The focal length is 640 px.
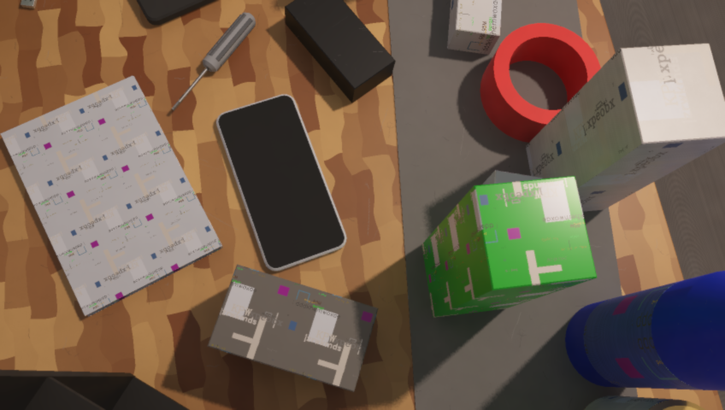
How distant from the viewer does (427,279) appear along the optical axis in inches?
22.89

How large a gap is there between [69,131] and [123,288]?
0.155 m

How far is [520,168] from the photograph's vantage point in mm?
623

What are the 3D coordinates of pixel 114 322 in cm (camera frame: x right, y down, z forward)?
(-21.5, 10.2, 55.3)

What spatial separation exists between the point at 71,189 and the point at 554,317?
45.3 cm

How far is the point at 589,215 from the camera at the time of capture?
0.616 meters

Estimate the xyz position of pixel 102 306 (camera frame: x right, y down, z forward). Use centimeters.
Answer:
(-22.3, 8.7, 54.6)

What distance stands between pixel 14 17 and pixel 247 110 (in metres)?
0.246

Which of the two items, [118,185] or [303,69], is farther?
[303,69]

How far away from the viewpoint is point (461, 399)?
56.1cm

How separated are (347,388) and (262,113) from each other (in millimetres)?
271

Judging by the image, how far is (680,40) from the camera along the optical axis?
109.5 centimetres

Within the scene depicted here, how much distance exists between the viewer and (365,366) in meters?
0.562

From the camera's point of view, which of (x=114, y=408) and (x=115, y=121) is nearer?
(x=114, y=408)

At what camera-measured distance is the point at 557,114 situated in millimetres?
549

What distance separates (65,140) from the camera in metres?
0.581

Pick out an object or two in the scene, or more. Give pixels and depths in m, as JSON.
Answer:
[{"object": "book", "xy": [110, 195], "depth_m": 0.572}, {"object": "box", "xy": [293, 327], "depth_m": 0.494}, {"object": "screwdriver", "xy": [224, 48], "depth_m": 0.612}]
